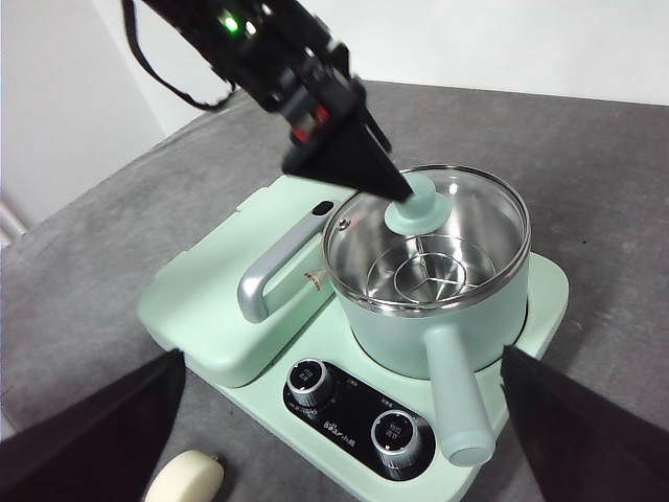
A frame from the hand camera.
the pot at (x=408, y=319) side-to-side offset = 4.3 cm right
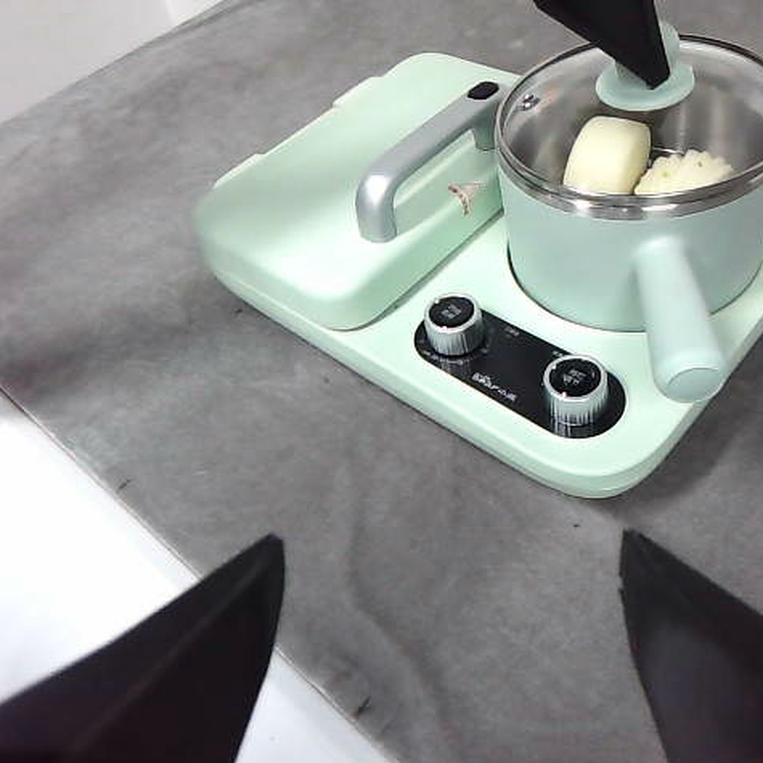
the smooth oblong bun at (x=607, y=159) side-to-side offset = 8.8 cm right
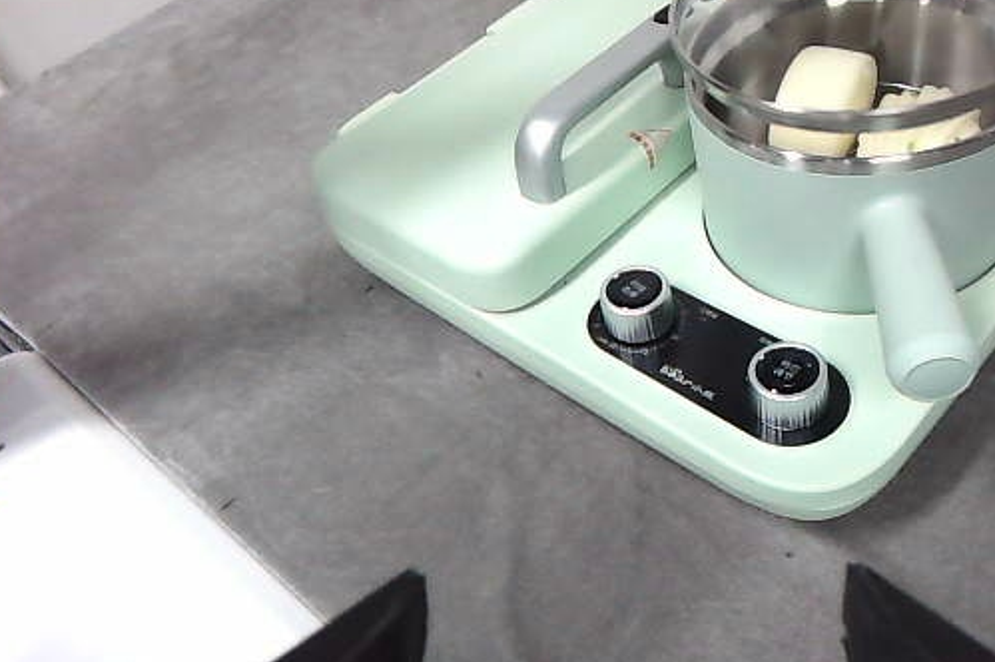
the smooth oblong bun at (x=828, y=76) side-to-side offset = 8.5 cm right
